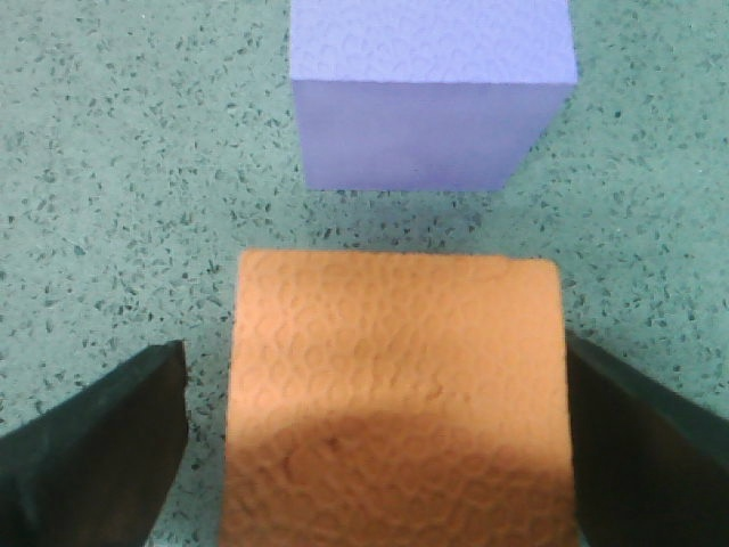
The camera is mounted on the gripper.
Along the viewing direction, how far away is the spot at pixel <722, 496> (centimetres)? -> It's about 6.6 cm away.
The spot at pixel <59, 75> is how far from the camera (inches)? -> Around 7.0 in.
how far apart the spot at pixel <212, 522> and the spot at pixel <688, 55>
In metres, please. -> Somewhere around 0.206 m.
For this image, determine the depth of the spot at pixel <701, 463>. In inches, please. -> About 2.7 in from the camera.
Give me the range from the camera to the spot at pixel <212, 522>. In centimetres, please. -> Depth: 14.5 cm.
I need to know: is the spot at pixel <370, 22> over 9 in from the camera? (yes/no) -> No
